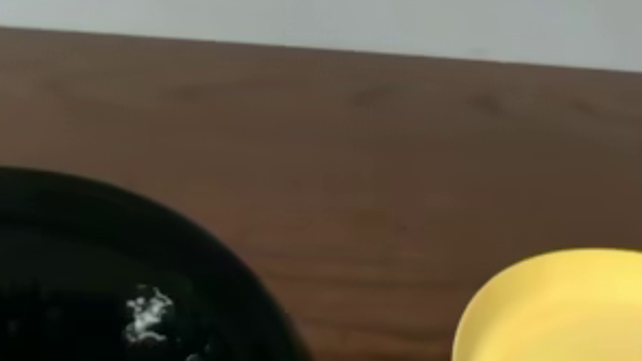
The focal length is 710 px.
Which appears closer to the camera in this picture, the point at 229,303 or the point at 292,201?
the point at 229,303

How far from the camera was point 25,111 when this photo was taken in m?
0.490

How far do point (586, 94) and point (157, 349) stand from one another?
0.410 m

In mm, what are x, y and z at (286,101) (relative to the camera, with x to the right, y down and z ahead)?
(-27, -60, 530)

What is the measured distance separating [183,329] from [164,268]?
1.67 inches

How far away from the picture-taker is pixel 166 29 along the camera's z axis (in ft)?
1.952

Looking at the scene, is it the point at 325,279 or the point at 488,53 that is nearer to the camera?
the point at 325,279

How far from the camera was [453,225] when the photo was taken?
0.415 metres

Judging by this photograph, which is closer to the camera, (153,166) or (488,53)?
(153,166)

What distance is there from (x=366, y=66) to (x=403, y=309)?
0.951 ft

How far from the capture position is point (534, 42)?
2.016 ft

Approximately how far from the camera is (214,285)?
34.6 centimetres

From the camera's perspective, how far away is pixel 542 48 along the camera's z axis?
2.025 feet

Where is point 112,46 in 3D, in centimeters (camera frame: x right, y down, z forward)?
(-17.9, -11.5, 59.0)

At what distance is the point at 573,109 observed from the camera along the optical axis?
21.61 inches

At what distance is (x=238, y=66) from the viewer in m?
0.573

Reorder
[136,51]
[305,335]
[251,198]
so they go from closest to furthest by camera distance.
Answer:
[305,335], [251,198], [136,51]

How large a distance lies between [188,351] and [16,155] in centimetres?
20.5

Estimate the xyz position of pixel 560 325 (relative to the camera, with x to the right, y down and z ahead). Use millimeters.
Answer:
(110, 66, 336)

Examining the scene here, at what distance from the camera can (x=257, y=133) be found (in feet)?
1.595

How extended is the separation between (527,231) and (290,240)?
137 millimetres

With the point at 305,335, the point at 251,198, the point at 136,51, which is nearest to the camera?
the point at 305,335

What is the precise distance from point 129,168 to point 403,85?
236mm
